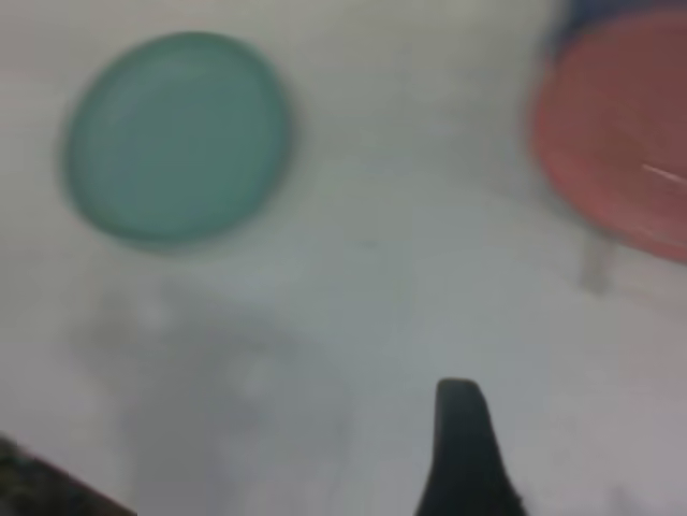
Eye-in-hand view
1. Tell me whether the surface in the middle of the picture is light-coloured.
Yes, the surface there is a pale grey-white.
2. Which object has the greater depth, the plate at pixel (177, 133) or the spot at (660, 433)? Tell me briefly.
The plate at pixel (177, 133) lies farther out.
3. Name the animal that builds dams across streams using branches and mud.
The beaver
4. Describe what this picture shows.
A blurry view looks down on a pale surface with a round green plate, a reddish round dish partly out of frame, and dark shapes along the bottom edge.
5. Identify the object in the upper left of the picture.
It looks like a round green plate.
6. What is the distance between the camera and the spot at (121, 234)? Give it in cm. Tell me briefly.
I'd say 53.2 centimetres.
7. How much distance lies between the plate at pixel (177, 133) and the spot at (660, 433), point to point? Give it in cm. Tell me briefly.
42.9 centimetres
